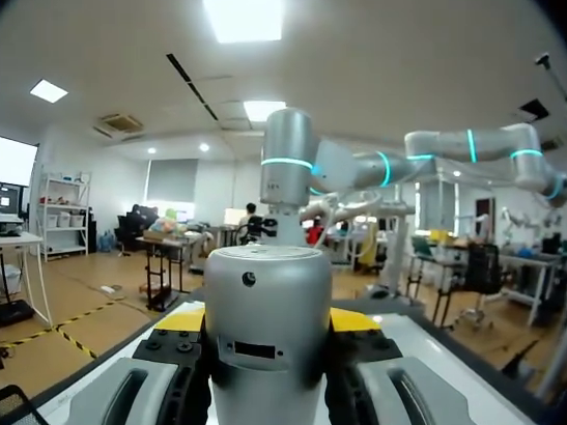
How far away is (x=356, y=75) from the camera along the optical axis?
202.6 centimetres

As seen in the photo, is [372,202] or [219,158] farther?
[219,158]

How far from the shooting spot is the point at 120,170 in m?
4.329

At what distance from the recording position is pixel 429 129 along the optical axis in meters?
2.873

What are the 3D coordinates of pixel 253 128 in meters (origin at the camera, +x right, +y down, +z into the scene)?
(-0.529, -1.529, 3.741)

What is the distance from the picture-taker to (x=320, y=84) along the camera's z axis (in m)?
2.320

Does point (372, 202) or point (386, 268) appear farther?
point (386, 268)

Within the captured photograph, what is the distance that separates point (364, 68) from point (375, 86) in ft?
1.237

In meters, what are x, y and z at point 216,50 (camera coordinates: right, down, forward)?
(-0.646, -1.634, 1.684)

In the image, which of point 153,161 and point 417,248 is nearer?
point 417,248

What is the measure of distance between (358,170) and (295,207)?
20.7 cm

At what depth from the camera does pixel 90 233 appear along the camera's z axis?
3348 millimetres

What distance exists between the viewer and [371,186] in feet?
1.798

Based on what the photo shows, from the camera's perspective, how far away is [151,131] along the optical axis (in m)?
3.592

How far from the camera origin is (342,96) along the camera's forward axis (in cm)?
253.7

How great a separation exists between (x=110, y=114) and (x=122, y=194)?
2.502 meters

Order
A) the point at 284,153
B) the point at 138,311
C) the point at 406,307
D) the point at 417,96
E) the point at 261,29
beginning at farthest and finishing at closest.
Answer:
the point at 417,96 > the point at 138,311 > the point at 261,29 > the point at 406,307 > the point at 284,153

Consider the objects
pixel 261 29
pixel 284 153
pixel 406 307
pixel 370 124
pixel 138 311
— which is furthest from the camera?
pixel 370 124

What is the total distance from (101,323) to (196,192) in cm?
396.4

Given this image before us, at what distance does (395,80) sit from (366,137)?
1.777 meters

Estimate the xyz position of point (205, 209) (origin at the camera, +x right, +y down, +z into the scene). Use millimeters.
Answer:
(-1793, -63, 4864)

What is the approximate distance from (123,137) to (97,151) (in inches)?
31.34

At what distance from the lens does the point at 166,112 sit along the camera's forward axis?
2.917 m
